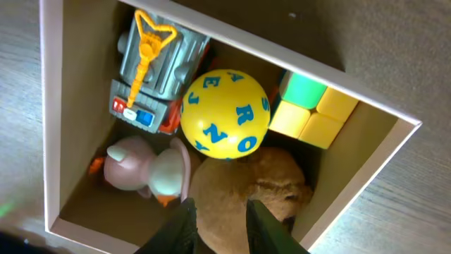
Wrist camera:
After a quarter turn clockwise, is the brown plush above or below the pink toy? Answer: below
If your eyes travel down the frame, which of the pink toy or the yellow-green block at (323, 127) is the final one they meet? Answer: the pink toy
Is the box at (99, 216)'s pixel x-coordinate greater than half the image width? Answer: no
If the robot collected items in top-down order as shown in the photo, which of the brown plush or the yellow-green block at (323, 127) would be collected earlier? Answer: the yellow-green block
